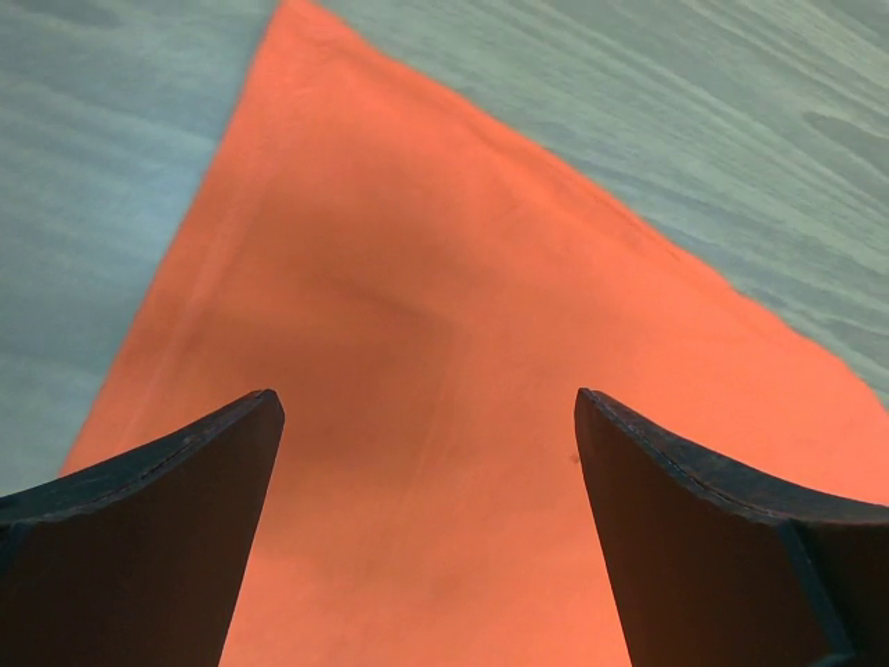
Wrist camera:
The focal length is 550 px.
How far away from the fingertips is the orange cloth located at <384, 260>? roughly 5.9 centimeters
